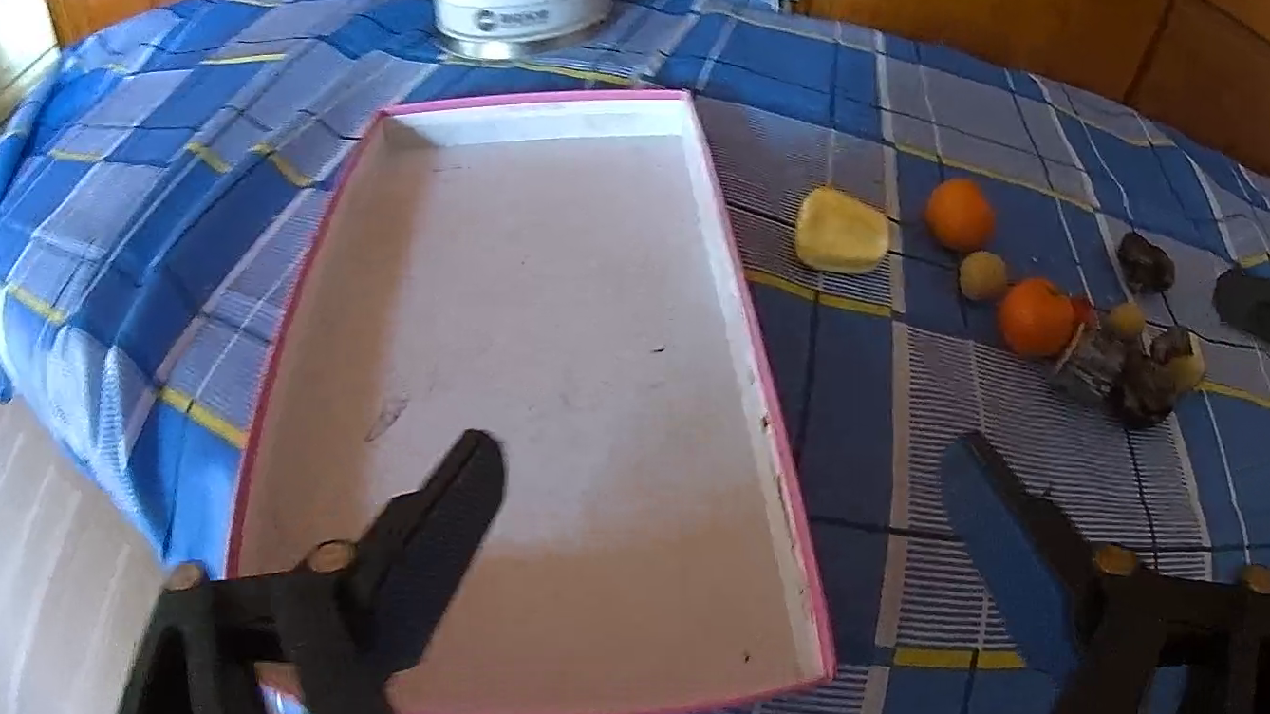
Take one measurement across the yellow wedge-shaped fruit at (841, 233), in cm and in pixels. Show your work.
Physical size: about 3.6 cm
Opposite edges: (837, 271), (847, 195)
Size in pixels = sqrt((847 - 837)^2 + (271 - 195)^2) = 77 px
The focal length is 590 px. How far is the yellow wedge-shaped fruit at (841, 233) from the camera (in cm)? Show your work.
Depth = focal length * physical size / size in pixels = 590 * 3.6 / 77 = 27.6 cm
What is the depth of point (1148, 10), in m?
0.46
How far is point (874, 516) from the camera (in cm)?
19.4
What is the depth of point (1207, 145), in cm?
53.8
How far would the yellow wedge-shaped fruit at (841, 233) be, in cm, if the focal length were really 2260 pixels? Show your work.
Depth = focal length * physical size / size in pixels = 2260 * 3.6 / 77 = 105.7 cm
